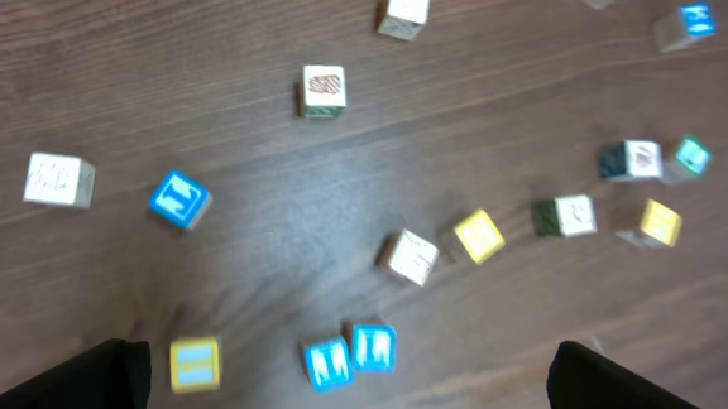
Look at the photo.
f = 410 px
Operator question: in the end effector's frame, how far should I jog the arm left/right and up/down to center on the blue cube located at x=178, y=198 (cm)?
left 10.4 centimeters / down 3.9 centimeters
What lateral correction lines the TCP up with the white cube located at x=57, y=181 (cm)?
left 17.9 centimeters
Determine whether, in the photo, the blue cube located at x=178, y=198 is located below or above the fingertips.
above
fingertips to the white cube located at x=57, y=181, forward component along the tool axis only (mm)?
about 178 millimeters
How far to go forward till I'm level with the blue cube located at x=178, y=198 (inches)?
about 7.3 inches
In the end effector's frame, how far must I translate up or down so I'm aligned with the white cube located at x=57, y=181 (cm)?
down 2.3 centimeters
